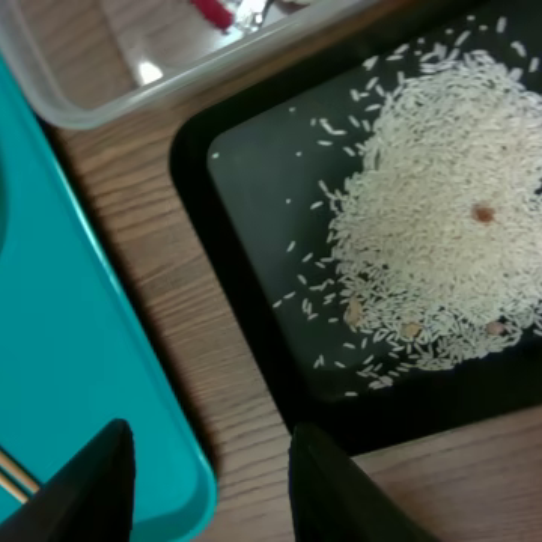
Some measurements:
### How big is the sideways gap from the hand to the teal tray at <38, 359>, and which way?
left: 113 millimeters

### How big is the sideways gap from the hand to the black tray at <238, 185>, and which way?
right: 15 millimeters

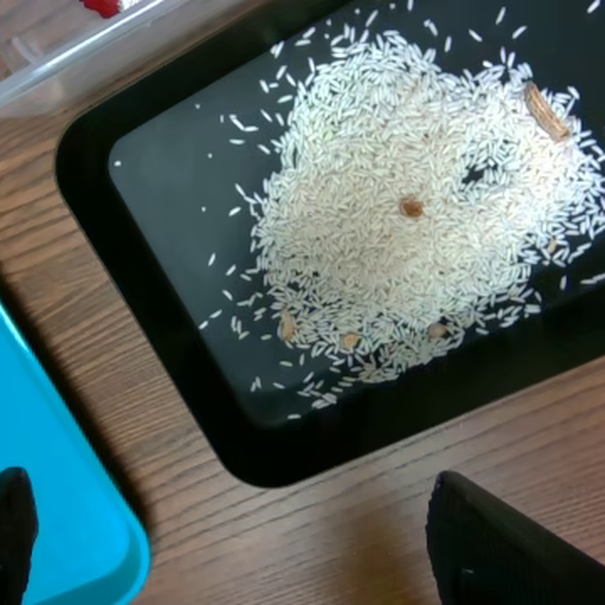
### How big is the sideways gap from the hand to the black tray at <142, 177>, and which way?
left: 43 millimeters

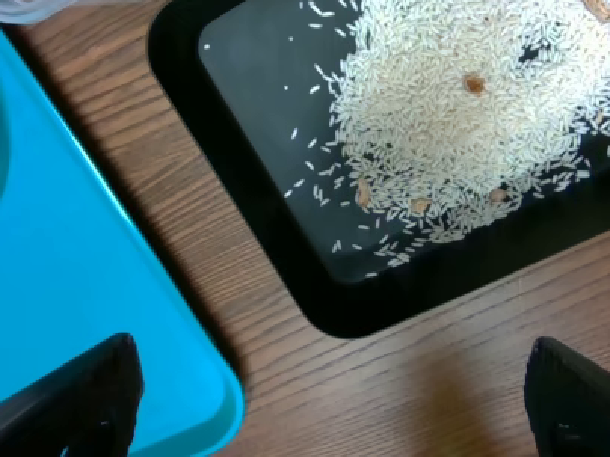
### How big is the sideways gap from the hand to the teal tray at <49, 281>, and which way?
left: 174 millimeters

